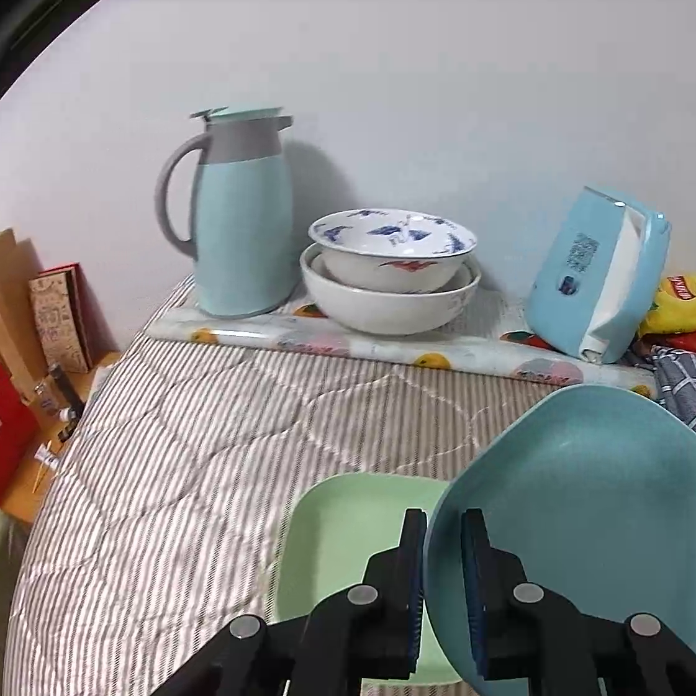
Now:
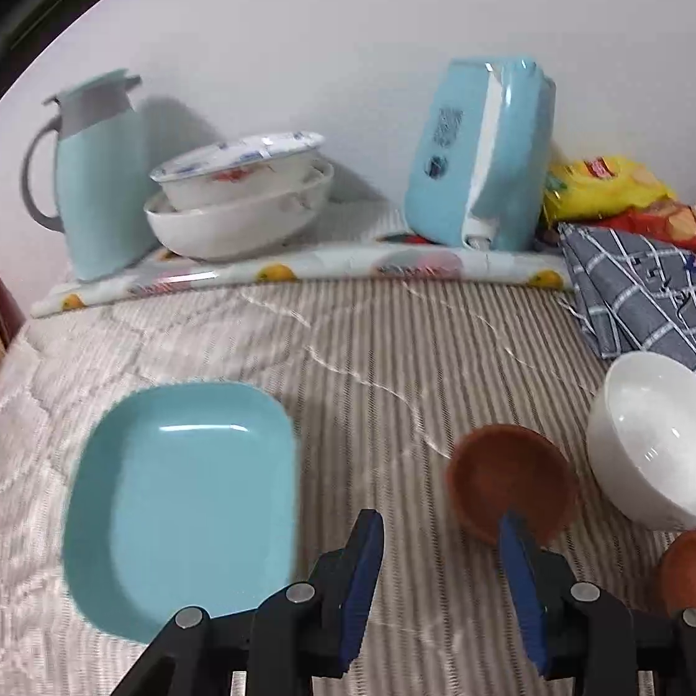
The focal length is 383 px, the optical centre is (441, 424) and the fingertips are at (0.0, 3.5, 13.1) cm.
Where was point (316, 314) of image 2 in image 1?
[472, 407]
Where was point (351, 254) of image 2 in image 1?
[495, 354]
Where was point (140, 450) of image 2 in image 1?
[339, 529]
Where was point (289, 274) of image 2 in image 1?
[445, 364]
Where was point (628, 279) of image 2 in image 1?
out of view
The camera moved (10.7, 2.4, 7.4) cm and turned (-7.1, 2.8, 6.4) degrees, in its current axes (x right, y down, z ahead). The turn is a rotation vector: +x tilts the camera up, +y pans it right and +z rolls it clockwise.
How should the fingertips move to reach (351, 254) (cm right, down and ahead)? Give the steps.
Same point in image 1: (495, 354)
Lens distortion: too large to triangulate
Estimated depth ≈ 30.0 cm
Right of the camera ≈ -7.8 cm
Down from the camera ≈ -14.7 cm
Offset = (right, down, depth) − fingertips = (-7.8, -14.7, 30.0) − (0.0, 3.5, 13.1) = (-7.8, -18.2, 16.9) cm
If I closed now, would that point be between the fingertips? no
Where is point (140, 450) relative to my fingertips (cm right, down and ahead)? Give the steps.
Same point in image 1: (339, 529)
Lens distortion: too large to triangulate
Estimated depth ≈ 18.0 cm
Right of the camera ≈ -18.5 cm
Down from the camera ≈ 1.6 cm
Offset = (right, down, depth) − fingertips = (-18.5, 1.6, 18.0) − (0.0, 3.5, 13.1) = (-18.5, -1.9, 4.9) cm
If I closed now, would that point be between the fingertips? no
